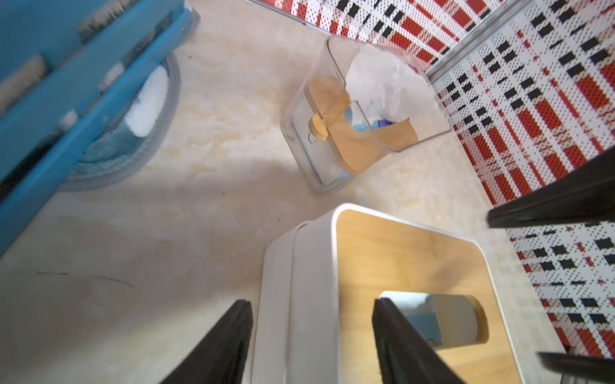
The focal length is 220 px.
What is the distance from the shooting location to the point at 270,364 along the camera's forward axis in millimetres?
141

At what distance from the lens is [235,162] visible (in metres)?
0.22

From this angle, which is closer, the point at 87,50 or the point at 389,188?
the point at 87,50

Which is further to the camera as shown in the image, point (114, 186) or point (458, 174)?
point (458, 174)

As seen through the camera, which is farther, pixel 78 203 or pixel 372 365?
pixel 78 203

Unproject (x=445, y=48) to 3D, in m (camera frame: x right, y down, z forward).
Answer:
(0.381, -0.378, 0.614)

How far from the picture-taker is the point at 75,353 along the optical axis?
0.12 metres

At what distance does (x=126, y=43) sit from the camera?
0.487ft

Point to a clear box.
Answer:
[299,133]

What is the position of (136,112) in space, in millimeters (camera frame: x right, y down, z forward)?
(-141, -58, 174)

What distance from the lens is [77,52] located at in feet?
0.39

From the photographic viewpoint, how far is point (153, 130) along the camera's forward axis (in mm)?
184

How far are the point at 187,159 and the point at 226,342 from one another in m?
0.17

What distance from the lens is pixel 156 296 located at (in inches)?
5.96

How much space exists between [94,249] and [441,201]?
482 mm

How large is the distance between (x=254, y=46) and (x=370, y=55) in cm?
17.7

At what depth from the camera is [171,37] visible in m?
0.21

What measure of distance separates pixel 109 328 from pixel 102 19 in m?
0.17
